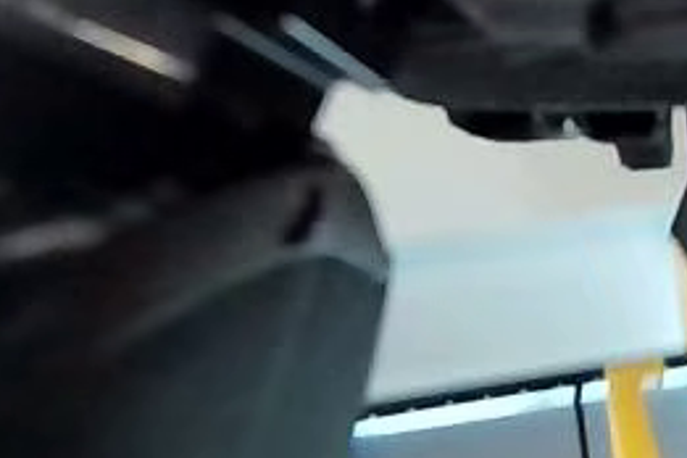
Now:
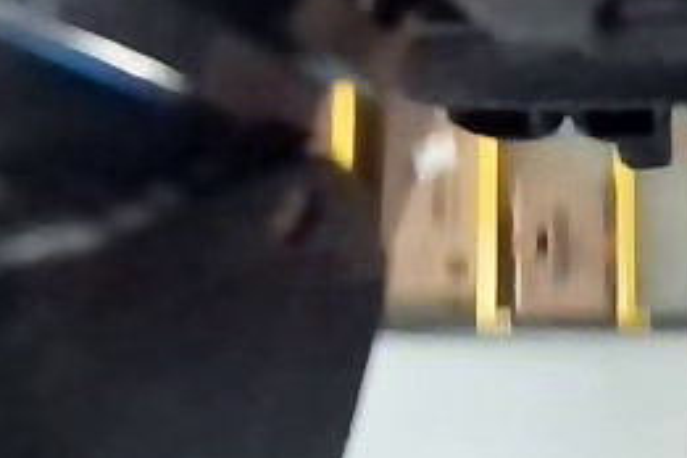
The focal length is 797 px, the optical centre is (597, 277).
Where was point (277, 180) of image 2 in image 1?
on the gripper
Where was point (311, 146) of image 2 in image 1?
on the gripper
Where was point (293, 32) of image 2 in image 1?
on the gripper
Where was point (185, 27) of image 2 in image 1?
on the gripper
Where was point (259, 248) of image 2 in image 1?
on the gripper
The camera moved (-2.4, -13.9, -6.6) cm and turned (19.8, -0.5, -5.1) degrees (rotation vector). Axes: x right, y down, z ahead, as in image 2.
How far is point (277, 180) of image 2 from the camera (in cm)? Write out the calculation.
In image 1: it moves with the camera, so can't triangulate
Depth by eye ≈ 7.3 cm
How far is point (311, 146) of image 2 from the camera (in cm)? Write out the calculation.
In image 1: it moves with the camera, so can't triangulate
Depth by eye ≈ 7.6 cm
